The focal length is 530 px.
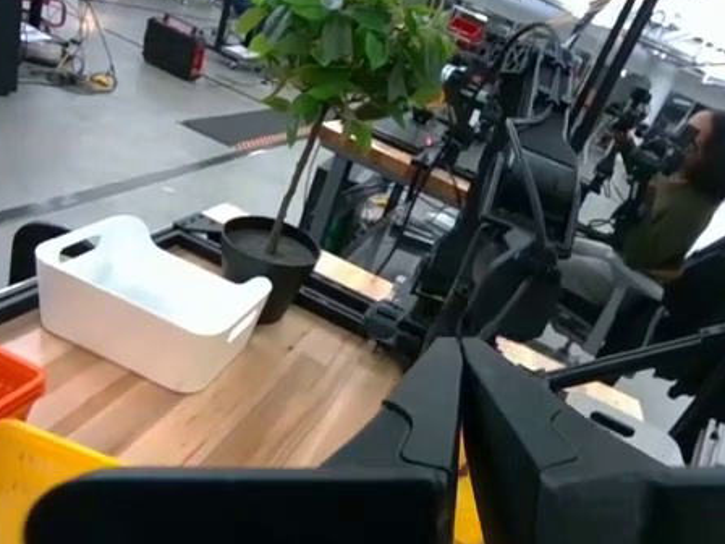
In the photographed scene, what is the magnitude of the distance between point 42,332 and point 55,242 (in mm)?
90

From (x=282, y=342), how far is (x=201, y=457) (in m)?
0.201

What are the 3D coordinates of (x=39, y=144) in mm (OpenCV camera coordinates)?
(-1647, -654, 2862)

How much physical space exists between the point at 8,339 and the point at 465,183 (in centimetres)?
138.5

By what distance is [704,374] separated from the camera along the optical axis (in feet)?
2.031

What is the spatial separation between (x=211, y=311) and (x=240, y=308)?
3.14 inches

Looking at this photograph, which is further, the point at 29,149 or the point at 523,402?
the point at 29,149

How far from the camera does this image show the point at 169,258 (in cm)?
62.7

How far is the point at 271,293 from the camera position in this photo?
638mm

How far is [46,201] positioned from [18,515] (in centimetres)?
237.9

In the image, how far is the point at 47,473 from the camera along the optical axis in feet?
1.275

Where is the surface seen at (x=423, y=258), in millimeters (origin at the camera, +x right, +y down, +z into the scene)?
(83, -19, 700)

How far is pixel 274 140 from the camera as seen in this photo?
13.757 feet

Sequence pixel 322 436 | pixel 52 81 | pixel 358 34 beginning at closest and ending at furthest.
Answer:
pixel 358 34 → pixel 322 436 → pixel 52 81

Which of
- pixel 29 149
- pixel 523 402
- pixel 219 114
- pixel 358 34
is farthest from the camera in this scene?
pixel 219 114

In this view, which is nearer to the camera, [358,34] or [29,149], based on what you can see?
[358,34]

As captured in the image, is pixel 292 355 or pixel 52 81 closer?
pixel 292 355

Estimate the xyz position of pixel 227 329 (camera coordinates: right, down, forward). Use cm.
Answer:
(-12.6, 5.4, 51.3)

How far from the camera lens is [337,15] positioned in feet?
1.499

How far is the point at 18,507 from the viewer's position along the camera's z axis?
392 mm

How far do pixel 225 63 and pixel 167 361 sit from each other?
5608mm

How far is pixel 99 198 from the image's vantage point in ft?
8.536

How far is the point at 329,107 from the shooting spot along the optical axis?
1.722ft
